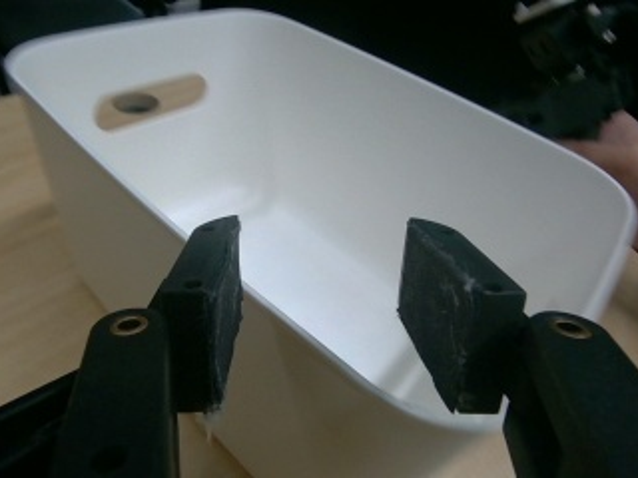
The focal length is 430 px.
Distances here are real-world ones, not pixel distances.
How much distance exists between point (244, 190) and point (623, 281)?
328 mm

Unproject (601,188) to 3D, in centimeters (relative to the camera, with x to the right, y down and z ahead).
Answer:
(13.6, -2.5, 22.1)

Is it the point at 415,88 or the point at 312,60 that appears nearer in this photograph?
the point at 415,88

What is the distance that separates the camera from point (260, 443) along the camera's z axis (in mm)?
182

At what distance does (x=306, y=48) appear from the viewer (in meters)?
0.305

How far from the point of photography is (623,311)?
0.358 metres

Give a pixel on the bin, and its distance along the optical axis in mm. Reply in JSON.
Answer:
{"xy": [339, 150], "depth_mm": 319}

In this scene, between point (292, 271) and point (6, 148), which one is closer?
point (292, 271)

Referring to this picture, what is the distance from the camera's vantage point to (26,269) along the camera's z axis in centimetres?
28.0

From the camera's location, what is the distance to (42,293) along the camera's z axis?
269 millimetres

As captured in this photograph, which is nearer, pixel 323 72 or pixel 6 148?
pixel 323 72

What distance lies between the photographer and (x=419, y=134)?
0.926 ft

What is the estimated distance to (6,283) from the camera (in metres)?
0.269

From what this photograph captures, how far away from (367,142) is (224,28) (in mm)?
127

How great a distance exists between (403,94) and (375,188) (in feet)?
0.213

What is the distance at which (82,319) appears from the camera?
0.263m

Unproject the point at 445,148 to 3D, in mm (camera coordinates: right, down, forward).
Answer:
(77, -56, 274)

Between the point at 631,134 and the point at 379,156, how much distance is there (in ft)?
0.485
